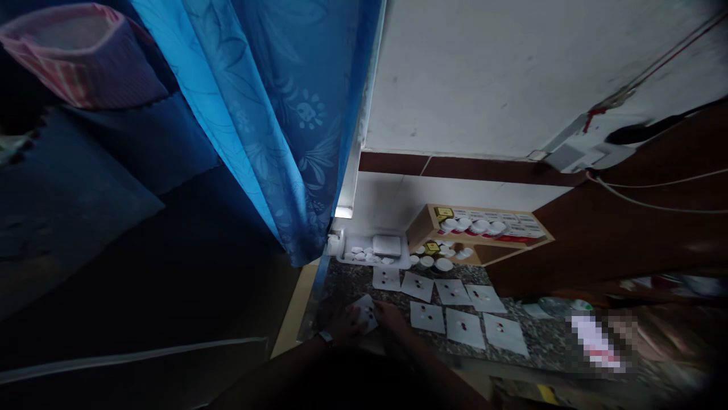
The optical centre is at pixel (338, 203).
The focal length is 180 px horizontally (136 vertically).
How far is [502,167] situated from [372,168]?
11.67 inches

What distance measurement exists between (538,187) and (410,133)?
39.3 centimetres

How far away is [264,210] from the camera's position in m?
0.61

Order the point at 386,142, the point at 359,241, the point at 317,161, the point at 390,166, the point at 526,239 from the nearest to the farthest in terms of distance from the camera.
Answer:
1. the point at 317,161
2. the point at 386,142
3. the point at 390,166
4. the point at 526,239
5. the point at 359,241

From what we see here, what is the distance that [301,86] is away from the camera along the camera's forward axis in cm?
21.1

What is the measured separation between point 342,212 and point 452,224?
1.243ft

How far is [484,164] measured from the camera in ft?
1.38

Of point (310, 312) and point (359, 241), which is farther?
point (359, 241)

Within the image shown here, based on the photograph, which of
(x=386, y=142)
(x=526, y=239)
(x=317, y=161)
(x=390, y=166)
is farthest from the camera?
(x=526, y=239)

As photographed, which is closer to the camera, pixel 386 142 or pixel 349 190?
pixel 386 142

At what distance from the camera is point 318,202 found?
46.4 cm

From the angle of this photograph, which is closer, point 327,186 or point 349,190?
point 327,186

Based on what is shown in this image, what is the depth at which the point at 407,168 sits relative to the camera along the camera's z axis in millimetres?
459

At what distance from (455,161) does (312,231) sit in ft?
1.99

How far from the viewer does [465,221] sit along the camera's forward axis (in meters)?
0.51

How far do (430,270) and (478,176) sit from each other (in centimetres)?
48.1

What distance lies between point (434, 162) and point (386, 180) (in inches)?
5.07

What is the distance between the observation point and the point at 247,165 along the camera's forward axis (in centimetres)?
43.5

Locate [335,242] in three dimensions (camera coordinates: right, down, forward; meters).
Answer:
(-0.012, 0.210, 0.737)

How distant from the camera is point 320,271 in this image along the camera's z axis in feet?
2.24

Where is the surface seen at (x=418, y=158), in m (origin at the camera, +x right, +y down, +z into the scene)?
(0.191, -0.142, 0.431)

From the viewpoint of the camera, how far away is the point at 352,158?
53.2 cm

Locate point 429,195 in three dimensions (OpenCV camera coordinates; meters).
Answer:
(0.271, -0.032, 0.540)
